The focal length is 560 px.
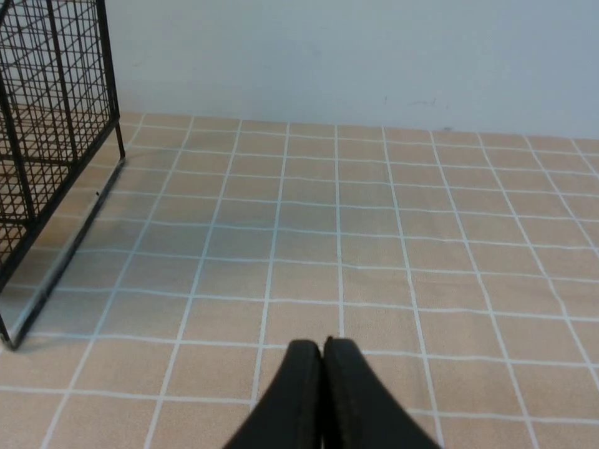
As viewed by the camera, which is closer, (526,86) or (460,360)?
(460,360)

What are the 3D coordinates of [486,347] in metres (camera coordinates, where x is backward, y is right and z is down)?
(-0.345, 0.114, 0.075)

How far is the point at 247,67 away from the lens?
56.3 centimetres

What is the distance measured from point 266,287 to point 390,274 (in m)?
0.088

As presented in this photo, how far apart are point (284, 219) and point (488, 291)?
15.8 cm

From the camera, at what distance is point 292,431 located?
0.080 meters

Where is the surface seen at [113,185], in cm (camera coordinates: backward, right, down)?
(-46.7, -15.4, -3.2)

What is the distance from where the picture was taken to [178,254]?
39.9 cm

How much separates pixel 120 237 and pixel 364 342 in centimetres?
19.3

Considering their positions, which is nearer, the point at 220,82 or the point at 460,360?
the point at 460,360

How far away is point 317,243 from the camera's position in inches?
16.47

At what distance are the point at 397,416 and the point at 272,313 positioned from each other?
282 mm

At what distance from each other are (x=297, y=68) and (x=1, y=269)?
35.1 cm

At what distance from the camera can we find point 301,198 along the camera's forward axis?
46.8 cm

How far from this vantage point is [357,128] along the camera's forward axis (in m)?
0.587

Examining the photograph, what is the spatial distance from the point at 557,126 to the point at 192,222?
0.401 metres

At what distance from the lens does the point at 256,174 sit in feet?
1.622

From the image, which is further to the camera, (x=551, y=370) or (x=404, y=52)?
(x=404, y=52)

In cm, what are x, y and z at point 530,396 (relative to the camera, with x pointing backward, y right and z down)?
(-31.8, 12.9, 9.6)

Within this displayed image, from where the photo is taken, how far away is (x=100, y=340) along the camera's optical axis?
32.9cm

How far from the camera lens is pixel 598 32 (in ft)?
1.768
